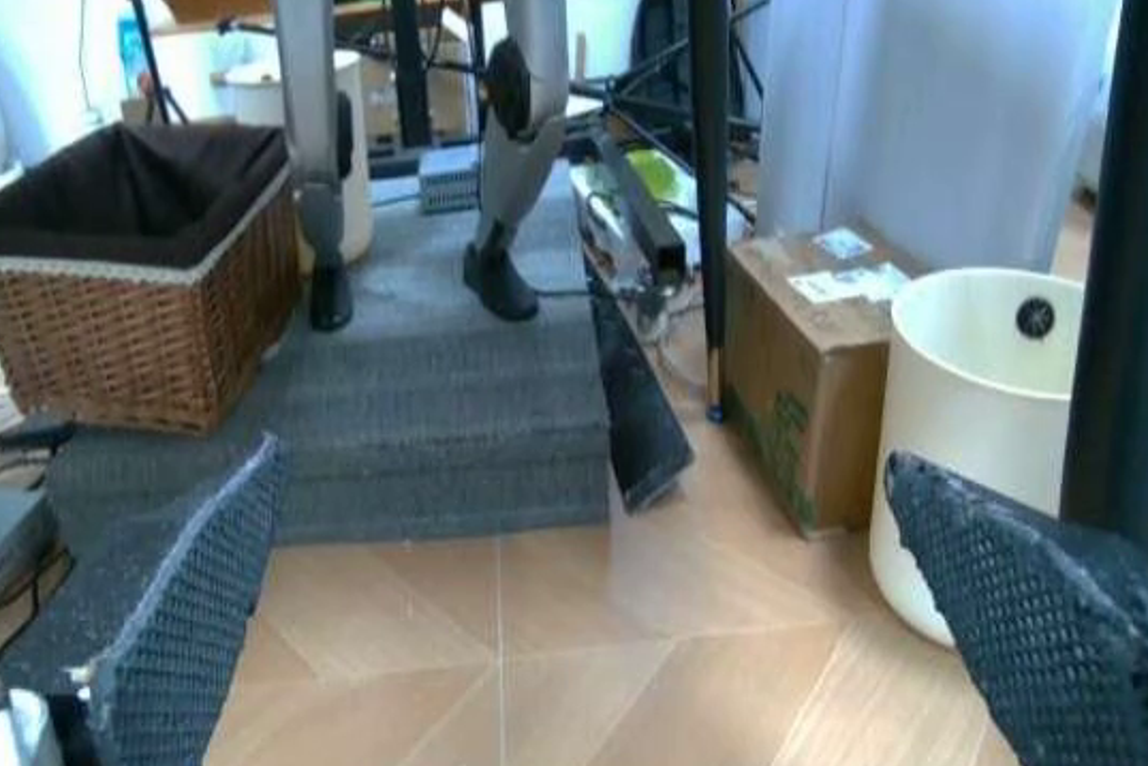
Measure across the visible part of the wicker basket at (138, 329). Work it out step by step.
Real span: about 45.9 cm
Edge pixels: (2, 367), (300, 284)
Apparent span = sqrt((300 - 2)^2 + (367 - 284)^2) = 309 px
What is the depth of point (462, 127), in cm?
195.8
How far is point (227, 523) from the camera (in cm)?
10.2
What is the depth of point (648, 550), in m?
0.898
